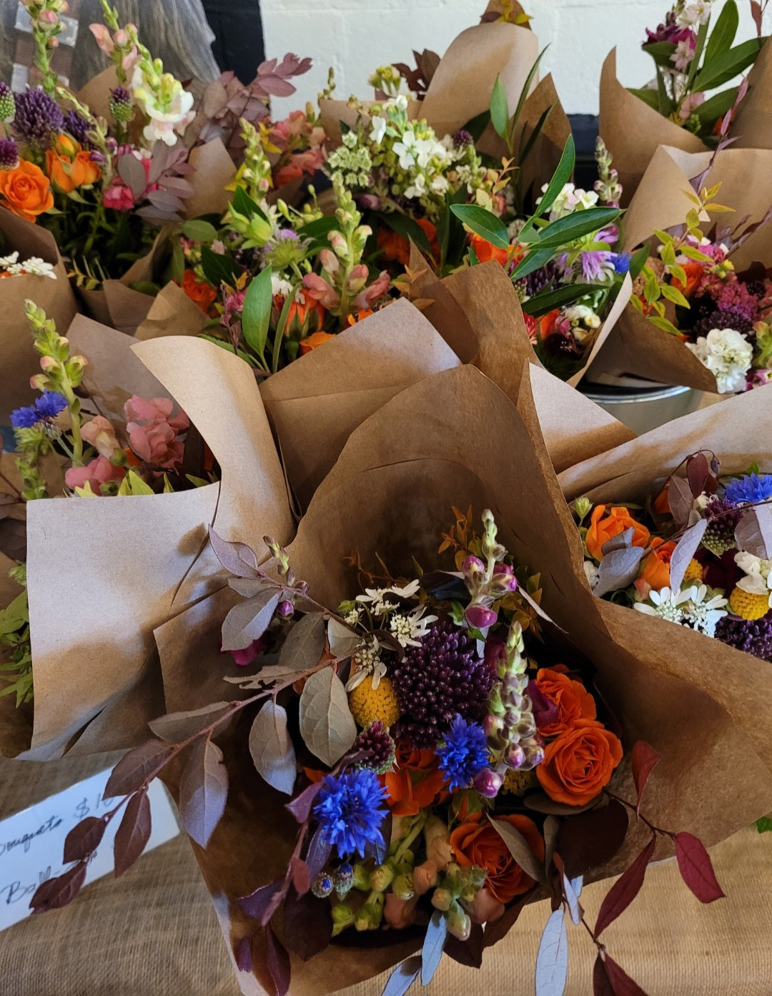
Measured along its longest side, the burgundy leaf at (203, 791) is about 5 cm.
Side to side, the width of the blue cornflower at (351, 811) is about 4 cm.
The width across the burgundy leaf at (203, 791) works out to 2 cm.
